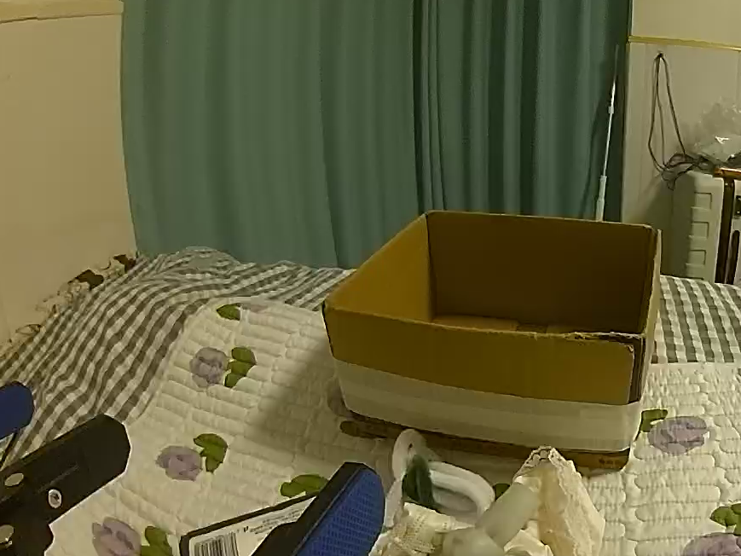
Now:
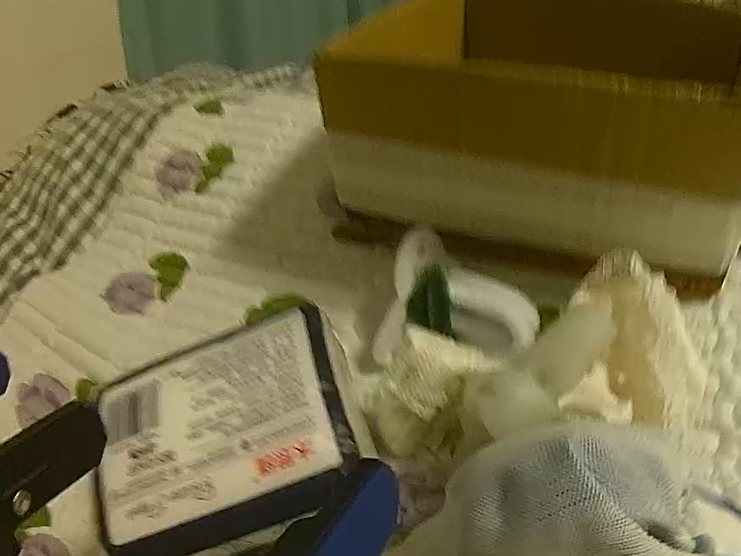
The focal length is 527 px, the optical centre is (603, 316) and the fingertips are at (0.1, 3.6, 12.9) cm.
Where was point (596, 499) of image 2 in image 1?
out of view
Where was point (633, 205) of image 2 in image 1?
[552, 413]
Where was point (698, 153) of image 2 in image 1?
[592, 376]
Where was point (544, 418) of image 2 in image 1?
out of view
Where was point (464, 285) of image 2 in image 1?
[441, 471]
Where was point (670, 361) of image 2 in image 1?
[576, 518]
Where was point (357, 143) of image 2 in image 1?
[357, 369]
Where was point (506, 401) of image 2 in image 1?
[470, 548]
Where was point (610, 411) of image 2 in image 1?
[534, 551]
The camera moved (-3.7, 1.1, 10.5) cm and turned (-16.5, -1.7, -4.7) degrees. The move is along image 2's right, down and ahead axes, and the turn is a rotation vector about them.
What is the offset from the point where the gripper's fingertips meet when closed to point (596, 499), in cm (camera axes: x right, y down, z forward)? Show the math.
Match in image 1: out of view, so can't triangulate
Depth by eye ≈ 10.9 cm
Right of the camera ≈ -0.2 cm
Down from the camera ≈ 4.0 cm
Offset = (right, down, depth) - fingertips = (-0.2, 4.0, 10.9) - (0.1, 3.6, 12.9) = (-0.3, 0.4, -2.0) cm
Between the fingers? yes
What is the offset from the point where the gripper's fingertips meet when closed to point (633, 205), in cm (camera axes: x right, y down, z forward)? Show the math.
Match in image 1: (552, 413)
Lens distortion: small
Without the rotation = (552, 413) rotated by (16.5, 1.7, 4.7) degrees = (567, 256)
Shift in x = 567 - 633 = -66 px
Pixels from centre = 567 - 603 = -36 px
Depth = (focal length · move right - pixels from centre · move ahead) / shift = (527 · (-3.7) - (-36) · 10.5) / (-66) = (-1949.9 - (-378)) / (-66) = -1571.9 / (-66) = 23.8 cm
Right of the camera = (x - centre x) · depth / focal length = (633 - 603) · 23.8 / 527 = 1.4 cm
Down from the camera = (y - centre y) · depth / focal length = (205 - 316) · 23.8 / 527 = -5.0 cm
Offset = (right, down, depth) - fingertips = (1.4, -5.0, 23.8) - (0.1, 3.6, 12.9) = (1.3, -8.6, 10.9) cm
Between the fingers? no
